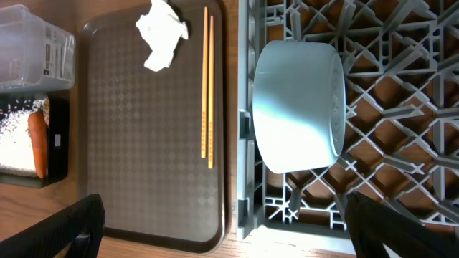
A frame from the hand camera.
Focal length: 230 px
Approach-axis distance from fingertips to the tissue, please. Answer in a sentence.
Counting only the direction the gripper points, the tissue is ahead of the jaw tips by 340 millimeters.
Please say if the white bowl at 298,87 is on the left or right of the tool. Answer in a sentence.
Horizontally, the white bowl is offset from the gripper to the right.
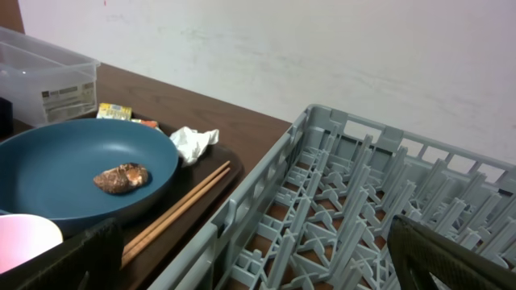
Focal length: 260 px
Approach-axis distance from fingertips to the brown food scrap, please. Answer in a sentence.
Counting only the direction the gripper points, the brown food scrap is ahead of the jaw tips by 196 millimeters.
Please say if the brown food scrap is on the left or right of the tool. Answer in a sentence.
Horizontally, the brown food scrap is offset from the gripper to the left.
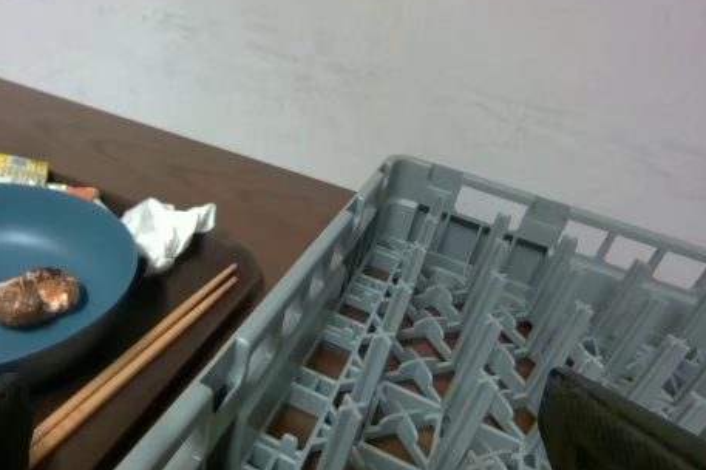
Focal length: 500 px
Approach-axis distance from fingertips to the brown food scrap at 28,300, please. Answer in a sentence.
Counting only the direction the gripper points, the brown food scrap at 28,300 is ahead of the jaw tips by 196 millimeters.
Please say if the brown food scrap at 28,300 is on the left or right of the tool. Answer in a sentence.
Horizontally, the brown food scrap at 28,300 is offset from the gripper to the left.
